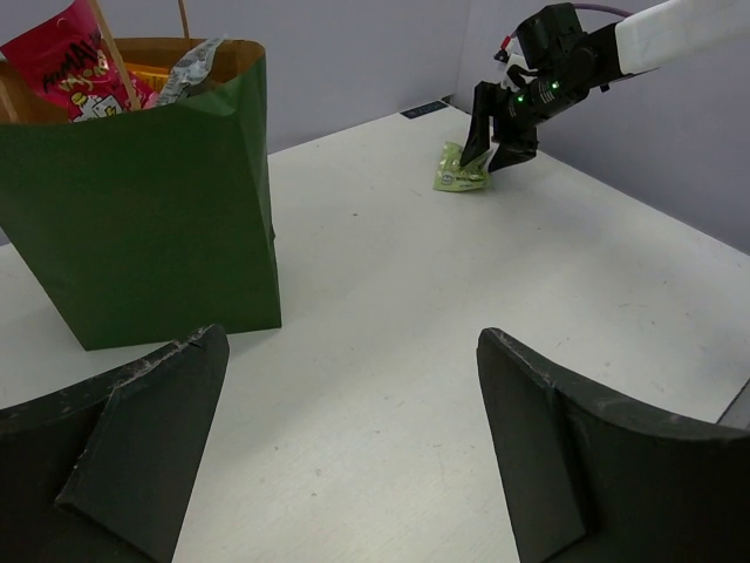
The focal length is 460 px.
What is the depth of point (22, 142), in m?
0.297
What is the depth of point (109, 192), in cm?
34.1
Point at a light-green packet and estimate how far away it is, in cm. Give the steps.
Location: (454, 178)
Endpoints: (440, 165), (490, 177)
Apparent size = √((490 - 440)² + (177 - 165)²) = 51 px
True size ≈ 8.1 cm
Distance = focal length · true size / apparent size = 460 · 8.1 / 51 = 73.1 cm
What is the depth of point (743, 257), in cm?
63.5
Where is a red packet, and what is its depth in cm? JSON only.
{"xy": [61, 59], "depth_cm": 32.5}
